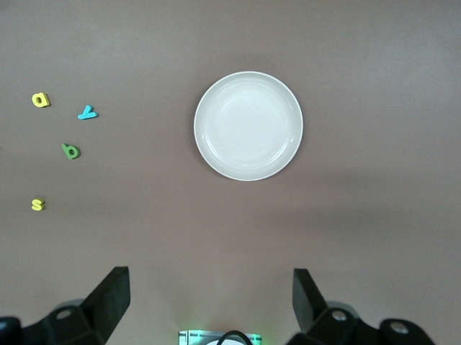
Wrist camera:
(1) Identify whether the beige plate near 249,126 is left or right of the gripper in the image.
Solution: Right!
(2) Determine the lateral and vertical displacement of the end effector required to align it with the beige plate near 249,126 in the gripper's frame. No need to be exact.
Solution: The gripper should go 0.05 m to the right and 0.11 m up.
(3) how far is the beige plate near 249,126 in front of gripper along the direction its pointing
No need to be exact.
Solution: Looks like 0.38 m.
